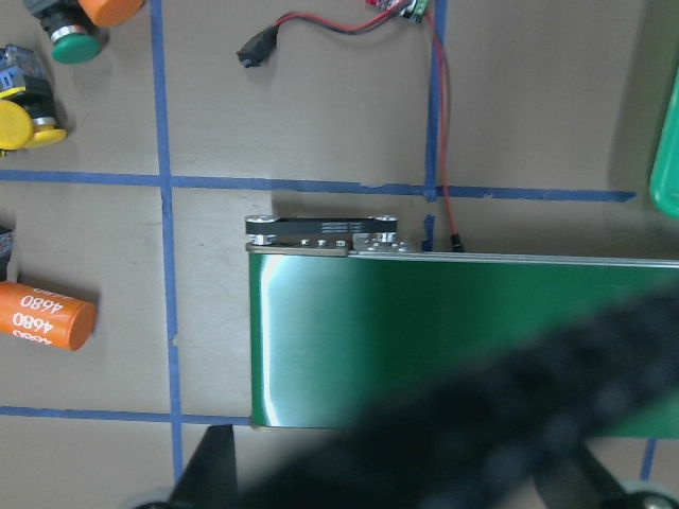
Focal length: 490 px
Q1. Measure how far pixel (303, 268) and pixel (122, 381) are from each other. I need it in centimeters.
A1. 24.3 centimeters.

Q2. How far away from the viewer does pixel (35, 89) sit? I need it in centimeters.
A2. 41.2 centimeters.

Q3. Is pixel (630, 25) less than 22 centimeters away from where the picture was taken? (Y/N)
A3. N.

